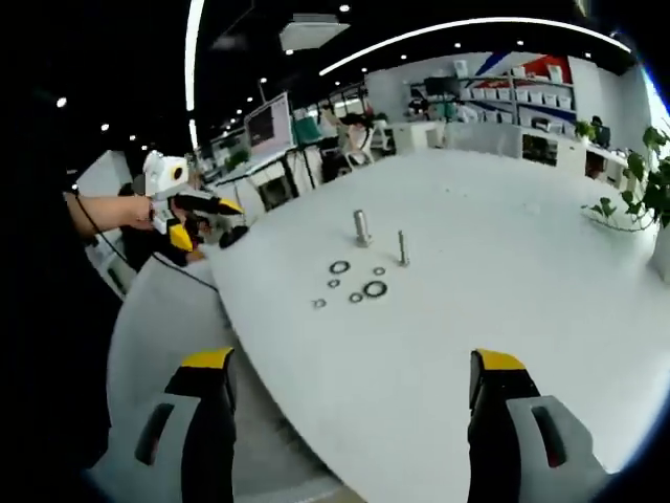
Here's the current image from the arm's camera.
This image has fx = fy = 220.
From the camera, how far is point (352, 269)? (Unit: inches)

12.7 in

Depth check: which is nearer the camera, the bolts at (361, 226) or point (342, 218)?

the bolts at (361, 226)

Give me the depth of point (325, 216). (Unit: inches)

18.5 in

Estimate how far from the lens point (377, 214) is. (Unit: inches)

17.2 in

the camera and point (438, 283) less than 5 in apart? Yes or no?

no

How much deeper does point (406, 166) sit in the image than point (281, 216)? (Unit: inches)

5.2 in

